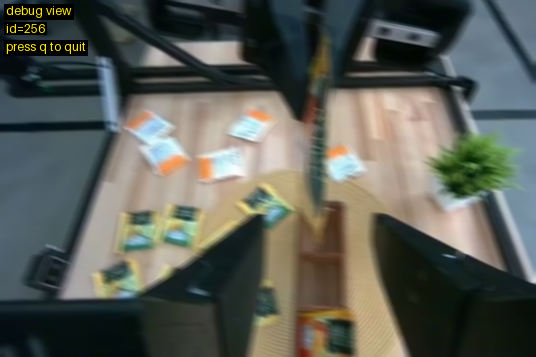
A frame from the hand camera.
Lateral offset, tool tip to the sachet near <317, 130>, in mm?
left by 2 millimetres
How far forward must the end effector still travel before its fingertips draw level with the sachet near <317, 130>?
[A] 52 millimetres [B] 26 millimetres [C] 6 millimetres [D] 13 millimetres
B
